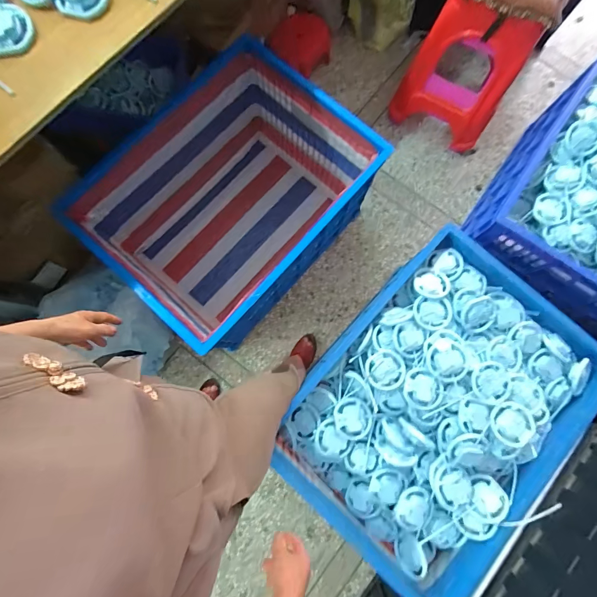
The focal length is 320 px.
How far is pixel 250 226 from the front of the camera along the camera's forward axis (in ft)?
4.666

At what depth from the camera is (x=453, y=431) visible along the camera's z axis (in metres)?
0.848

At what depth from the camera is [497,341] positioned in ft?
2.926

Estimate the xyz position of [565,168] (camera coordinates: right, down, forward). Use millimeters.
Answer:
(867, -422, 1036)

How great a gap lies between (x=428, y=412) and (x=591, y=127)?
3.398 feet

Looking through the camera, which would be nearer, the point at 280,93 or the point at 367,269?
the point at 280,93

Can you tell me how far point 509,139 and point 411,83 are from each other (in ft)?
1.937

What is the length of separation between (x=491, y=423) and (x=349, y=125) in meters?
0.935

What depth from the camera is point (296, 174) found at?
1.378 meters

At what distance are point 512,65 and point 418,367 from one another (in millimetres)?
1093

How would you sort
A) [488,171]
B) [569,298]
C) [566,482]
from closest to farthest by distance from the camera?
[566,482] < [569,298] < [488,171]

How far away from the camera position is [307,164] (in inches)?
56.79

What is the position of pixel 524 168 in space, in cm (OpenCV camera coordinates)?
(79.6, -45.6, 112.3)

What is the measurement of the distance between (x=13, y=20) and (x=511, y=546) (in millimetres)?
1592

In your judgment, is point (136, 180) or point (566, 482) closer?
point (566, 482)

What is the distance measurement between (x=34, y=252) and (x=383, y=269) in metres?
1.346

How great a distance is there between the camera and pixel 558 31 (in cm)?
160.1

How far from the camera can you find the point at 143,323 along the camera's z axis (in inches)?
41.64

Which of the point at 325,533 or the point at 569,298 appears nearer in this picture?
the point at 569,298

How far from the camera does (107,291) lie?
1.233 meters

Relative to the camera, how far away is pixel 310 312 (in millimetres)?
1331

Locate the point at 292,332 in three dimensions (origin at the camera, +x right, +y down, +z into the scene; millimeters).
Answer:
(-24, 140, 1302)

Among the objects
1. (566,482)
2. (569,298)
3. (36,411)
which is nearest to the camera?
(36,411)
